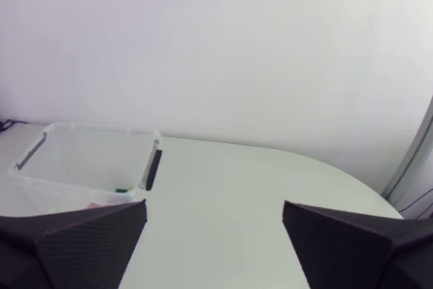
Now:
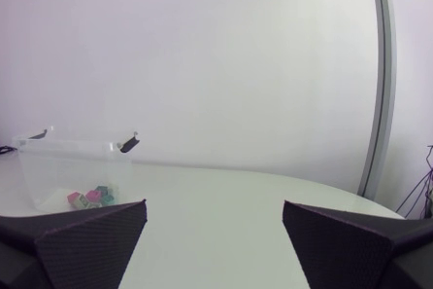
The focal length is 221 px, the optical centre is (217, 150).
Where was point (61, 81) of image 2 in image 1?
[59, 45]
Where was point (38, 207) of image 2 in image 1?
hidden
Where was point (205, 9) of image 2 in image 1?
out of view
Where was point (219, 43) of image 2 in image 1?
[261, 1]
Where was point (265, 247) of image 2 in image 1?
[293, 275]
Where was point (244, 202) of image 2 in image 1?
[275, 207]
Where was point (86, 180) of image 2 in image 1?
hidden
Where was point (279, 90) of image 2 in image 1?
[326, 66]
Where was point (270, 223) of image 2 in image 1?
hidden
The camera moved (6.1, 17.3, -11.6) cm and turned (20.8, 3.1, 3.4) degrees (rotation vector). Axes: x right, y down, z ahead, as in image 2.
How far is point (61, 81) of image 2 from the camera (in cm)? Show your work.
Same point in image 1: (59, 45)
Lens distortion: too large to triangulate
Depth by eye ~ 71.1 cm
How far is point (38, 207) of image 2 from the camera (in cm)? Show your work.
Same point in image 1: hidden, so can't triangulate
Depth by eye ~ 39.2 cm
